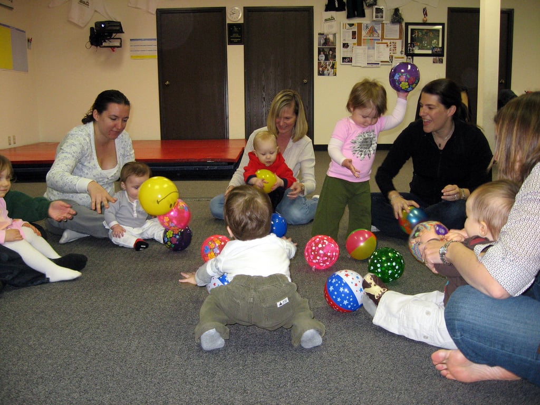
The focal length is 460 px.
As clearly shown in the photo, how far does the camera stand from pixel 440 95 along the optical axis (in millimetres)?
2768

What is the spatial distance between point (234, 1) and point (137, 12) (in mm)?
1685

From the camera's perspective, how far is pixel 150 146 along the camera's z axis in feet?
23.6

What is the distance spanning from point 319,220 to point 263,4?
19.8ft

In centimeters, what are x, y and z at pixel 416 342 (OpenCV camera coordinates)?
(56, 54, 178)

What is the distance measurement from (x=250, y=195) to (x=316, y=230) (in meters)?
1.28

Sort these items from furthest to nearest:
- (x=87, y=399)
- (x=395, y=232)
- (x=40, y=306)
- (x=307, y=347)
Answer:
(x=395, y=232)
(x=40, y=306)
(x=307, y=347)
(x=87, y=399)

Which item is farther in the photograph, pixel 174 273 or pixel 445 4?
pixel 445 4

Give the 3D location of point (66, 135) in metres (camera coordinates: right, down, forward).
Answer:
(-1.37, -0.45, 3.12)

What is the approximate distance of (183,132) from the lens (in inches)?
332

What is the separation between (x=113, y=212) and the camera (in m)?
3.08

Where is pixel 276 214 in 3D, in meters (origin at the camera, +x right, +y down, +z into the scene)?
(0.04, 0.08, 3.12)

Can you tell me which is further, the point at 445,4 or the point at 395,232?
the point at 445,4

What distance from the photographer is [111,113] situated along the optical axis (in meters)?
3.03

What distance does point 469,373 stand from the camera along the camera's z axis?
1.50m

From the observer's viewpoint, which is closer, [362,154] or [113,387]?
[113,387]

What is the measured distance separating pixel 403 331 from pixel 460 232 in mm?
438

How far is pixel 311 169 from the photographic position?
141 inches

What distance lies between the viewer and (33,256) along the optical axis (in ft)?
7.71

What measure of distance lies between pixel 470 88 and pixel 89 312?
8255 mm

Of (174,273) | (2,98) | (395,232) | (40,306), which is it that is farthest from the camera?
(2,98)

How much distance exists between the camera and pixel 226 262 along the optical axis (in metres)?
1.82

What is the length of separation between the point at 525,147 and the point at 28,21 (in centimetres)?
875
